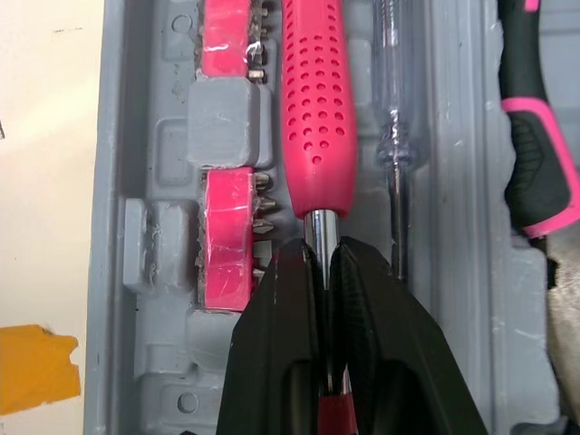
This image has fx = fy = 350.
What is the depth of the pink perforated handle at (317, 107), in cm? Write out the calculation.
Actual size ≈ 2.2 cm
Endpoints: (281, 109), (354, 106)
Size in the image = √((354 − 281)² + (109 − 106)²) = 73 px
Distance = focal length × actual size ÷ size in the image = 350 × 2.2 ÷ 73 = 10.5 cm
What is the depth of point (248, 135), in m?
0.12
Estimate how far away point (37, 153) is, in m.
0.15
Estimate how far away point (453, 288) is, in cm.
10.8
